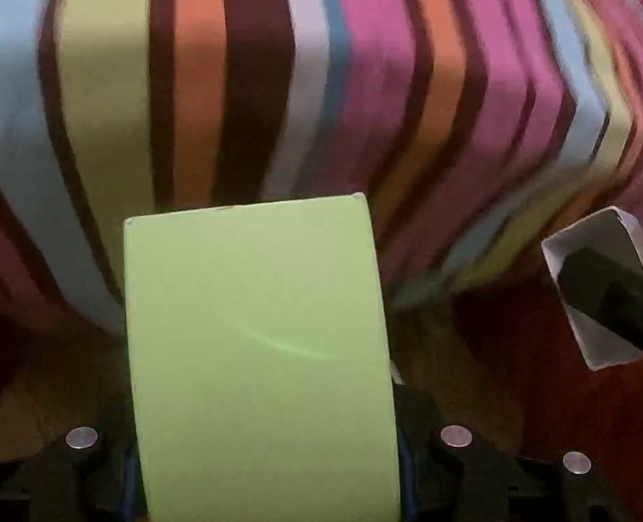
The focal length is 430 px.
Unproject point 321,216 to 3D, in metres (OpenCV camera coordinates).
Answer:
(0.000, -0.009, 0.081)

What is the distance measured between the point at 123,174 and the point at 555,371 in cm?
36.2

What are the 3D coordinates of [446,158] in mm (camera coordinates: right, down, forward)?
(59, -47, 188)

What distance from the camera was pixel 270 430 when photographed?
69mm

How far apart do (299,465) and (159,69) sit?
0.121 meters

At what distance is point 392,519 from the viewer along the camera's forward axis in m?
0.069

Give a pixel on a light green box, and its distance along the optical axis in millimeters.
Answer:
[261, 395], 70 millimeters

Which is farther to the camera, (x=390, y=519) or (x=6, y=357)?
(x=6, y=357)

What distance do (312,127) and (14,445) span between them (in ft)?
1.827

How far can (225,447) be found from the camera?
67mm

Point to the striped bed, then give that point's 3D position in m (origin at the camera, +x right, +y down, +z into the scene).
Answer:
(199, 49), at (-0.038, -0.068, 0.120)

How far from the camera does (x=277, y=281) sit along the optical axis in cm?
7.5

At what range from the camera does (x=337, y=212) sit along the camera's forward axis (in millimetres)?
81

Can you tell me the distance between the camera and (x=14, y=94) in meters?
0.105

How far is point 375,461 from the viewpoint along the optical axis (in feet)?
0.234

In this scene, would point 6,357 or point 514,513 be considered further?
point 6,357

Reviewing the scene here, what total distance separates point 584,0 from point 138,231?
330 millimetres

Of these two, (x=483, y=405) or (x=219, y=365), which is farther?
(x=483, y=405)

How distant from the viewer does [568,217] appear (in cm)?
28.7
